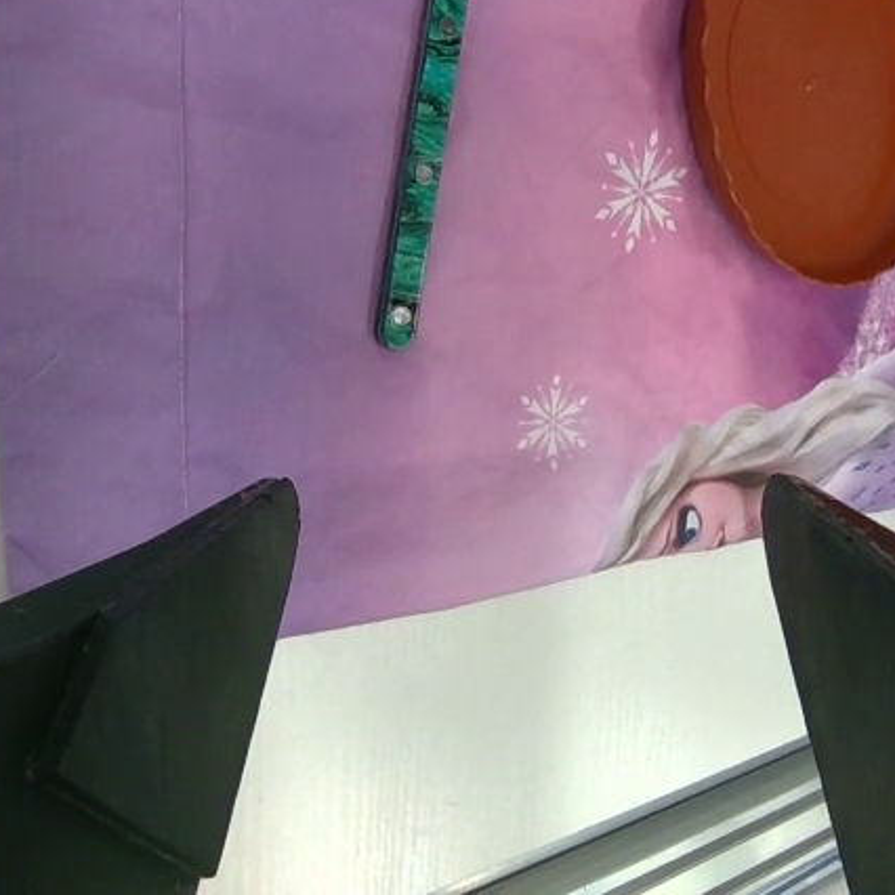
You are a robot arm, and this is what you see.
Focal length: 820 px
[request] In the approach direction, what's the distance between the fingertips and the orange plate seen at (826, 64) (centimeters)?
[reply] I'd say 25.5cm.
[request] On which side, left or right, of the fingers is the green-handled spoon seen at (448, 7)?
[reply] The answer is left.
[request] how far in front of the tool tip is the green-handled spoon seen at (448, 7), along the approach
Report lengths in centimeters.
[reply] Estimated 17.7cm.
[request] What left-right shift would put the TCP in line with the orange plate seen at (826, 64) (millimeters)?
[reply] Best guess: 128mm right.
